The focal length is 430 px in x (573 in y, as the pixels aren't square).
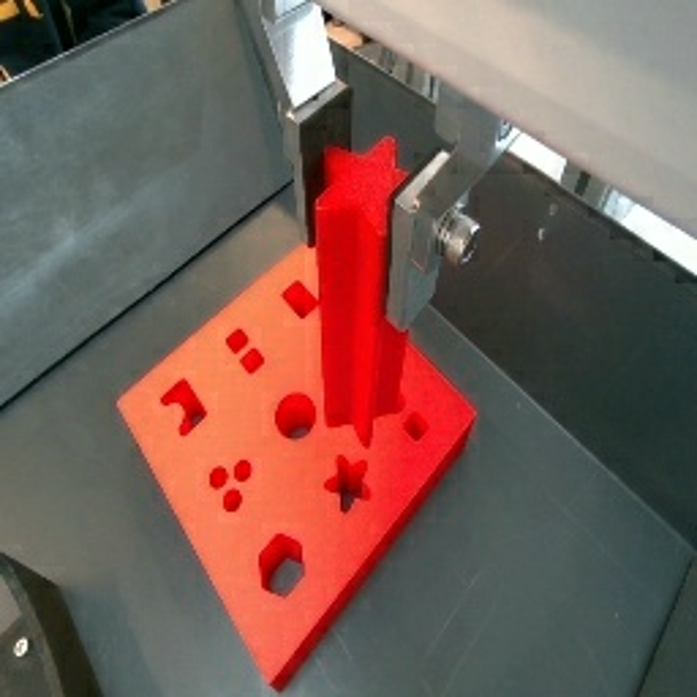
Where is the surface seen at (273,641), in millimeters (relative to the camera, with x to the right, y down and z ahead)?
(-47, 153, 294)

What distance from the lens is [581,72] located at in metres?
0.061

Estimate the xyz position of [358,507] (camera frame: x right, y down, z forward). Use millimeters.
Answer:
(14, 95, 336)

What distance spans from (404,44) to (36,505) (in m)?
0.454

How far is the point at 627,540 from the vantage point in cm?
37.0

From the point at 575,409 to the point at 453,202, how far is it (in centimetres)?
36.3

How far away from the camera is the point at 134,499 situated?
39.2 cm

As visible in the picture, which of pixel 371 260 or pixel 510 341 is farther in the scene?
pixel 510 341

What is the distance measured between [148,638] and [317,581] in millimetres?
149

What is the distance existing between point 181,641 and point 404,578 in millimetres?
186

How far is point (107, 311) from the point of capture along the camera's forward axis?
482mm

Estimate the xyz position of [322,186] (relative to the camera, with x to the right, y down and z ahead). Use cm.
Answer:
(-0.6, -4.1, 14.2)

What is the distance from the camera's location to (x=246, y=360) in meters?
0.406

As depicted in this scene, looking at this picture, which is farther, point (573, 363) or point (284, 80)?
point (573, 363)

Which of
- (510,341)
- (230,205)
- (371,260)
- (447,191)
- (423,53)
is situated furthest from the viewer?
(230,205)

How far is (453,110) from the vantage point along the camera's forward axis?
0.330 ft

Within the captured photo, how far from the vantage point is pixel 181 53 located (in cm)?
52.8

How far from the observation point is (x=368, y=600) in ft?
1.151

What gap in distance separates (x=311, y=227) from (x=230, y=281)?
1.280 ft

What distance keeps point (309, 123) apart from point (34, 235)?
45.9 centimetres

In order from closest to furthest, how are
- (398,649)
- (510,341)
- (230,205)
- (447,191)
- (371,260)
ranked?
(447,191)
(371,260)
(398,649)
(510,341)
(230,205)

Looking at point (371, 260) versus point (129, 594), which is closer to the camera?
point (371, 260)

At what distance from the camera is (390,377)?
169 mm
